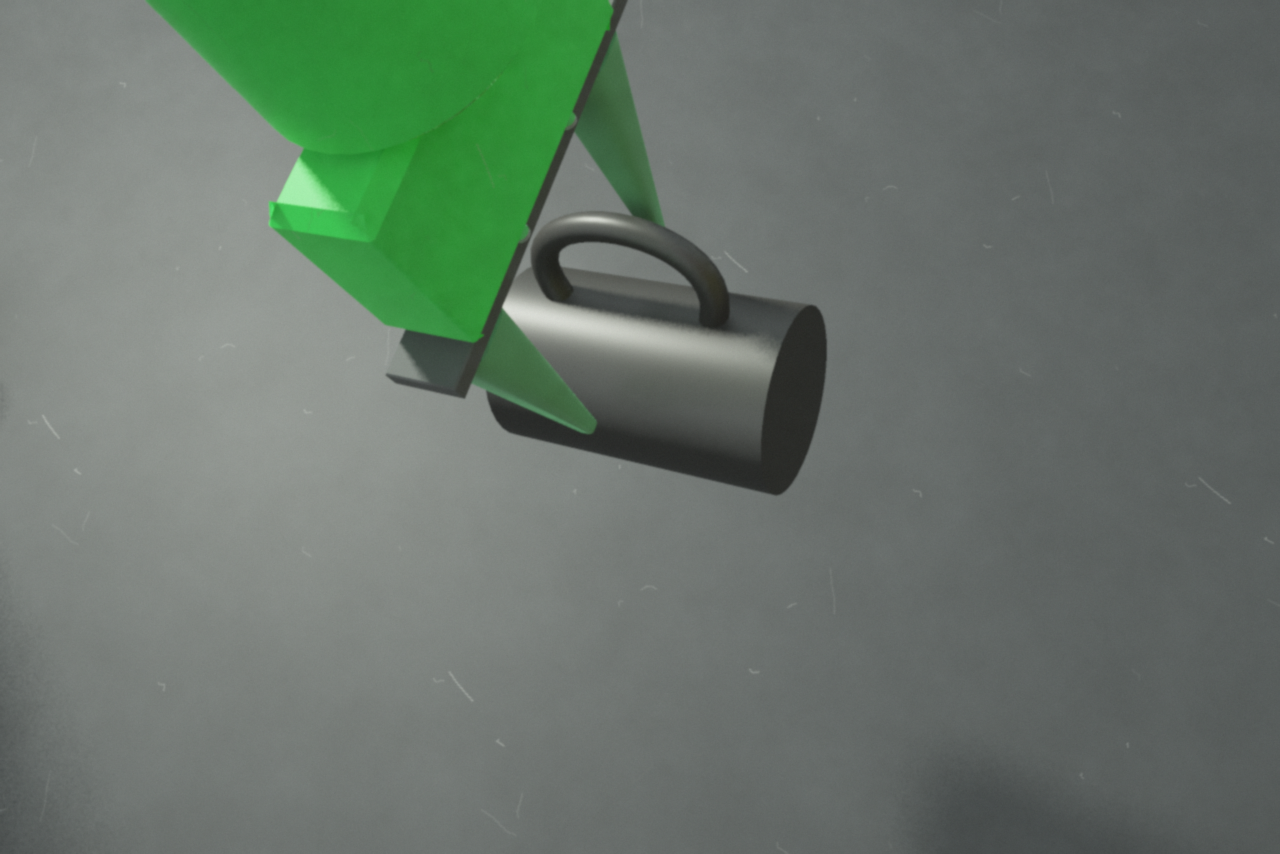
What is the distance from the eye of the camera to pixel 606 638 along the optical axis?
23.46 inches

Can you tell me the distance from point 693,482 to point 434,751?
0.213 meters

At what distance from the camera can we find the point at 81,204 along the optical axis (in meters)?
0.732

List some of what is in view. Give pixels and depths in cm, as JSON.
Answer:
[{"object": "mug", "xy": [669, 359], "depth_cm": 34.2}]

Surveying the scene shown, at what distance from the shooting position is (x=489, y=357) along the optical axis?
10.21 inches

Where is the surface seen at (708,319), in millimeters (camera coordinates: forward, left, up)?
(339, -22, 35)

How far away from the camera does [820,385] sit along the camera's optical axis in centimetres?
38.2

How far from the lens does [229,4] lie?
0.568 ft

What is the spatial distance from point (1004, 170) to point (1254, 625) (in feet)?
1.067

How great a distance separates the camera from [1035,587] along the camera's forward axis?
0.596 meters

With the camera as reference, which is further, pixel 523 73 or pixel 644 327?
pixel 644 327

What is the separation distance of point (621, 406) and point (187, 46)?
0.614 metres

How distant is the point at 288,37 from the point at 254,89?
0.021 metres

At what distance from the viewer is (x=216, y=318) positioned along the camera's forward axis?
69.1cm

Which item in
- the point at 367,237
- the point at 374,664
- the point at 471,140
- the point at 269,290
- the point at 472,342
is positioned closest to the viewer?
the point at 367,237

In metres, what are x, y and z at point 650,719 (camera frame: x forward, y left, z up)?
(0.577, -0.006, -0.161)

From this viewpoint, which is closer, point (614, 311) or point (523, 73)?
point (523, 73)

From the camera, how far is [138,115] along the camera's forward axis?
761 mm
